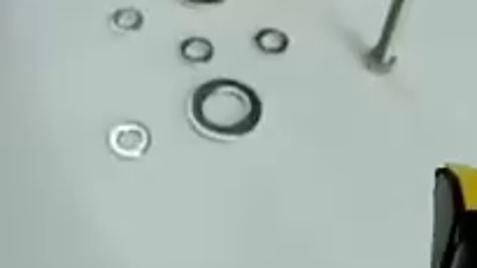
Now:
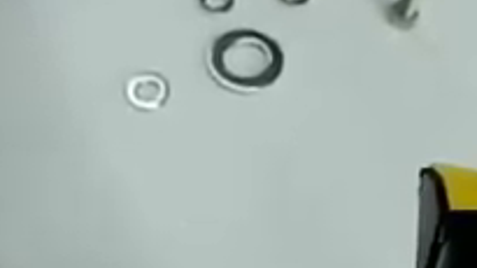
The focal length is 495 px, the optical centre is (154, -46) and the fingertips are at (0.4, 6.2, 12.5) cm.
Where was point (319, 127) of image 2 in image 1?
[298, 173]
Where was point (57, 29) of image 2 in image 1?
[41, 77]
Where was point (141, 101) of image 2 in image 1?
[124, 149]
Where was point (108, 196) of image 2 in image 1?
[93, 242]
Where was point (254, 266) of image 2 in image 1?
out of view
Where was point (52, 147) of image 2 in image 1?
[38, 194]
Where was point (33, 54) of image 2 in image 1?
[19, 102]
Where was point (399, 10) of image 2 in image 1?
[376, 56]
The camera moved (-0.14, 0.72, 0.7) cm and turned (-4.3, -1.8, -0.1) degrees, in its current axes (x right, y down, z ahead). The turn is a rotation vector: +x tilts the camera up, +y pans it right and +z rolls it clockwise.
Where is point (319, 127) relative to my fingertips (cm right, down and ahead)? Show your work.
Match in image 1: (298, 173)
Lens distortion: too large to triangulate
Estimated depth: about 19.4 cm
Right of the camera: about 7.0 cm
Down from the camera: about 7.3 cm
Offset = (right, down, depth) - fingertips = (7.0, 7.3, 19.4) - (0.4, 6.2, 12.5) = (6.6, 1.1, 6.9) cm
Between the fingers? no
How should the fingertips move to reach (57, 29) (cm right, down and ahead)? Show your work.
Match in image 1: (41, 77)
Lens distortion: small
Without the rotation = (41, 77) rotated by (4.3, 1.8, 0.1) degrees = (59, 37)
Parallax in y = 37 - 29 = 8 px, too small to triangulate
Estimated depth: about 25.0 cm
Right of the camera: about -5.1 cm
Down from the camera: about 3.8 cm
Offset = (right, down, depth) - fingertips = (-5.1, 3.8, 25.0) - (0.4, 6.2, 12.5) = (-5.5, -2.4, 12.5) cm
Between the fingers? no
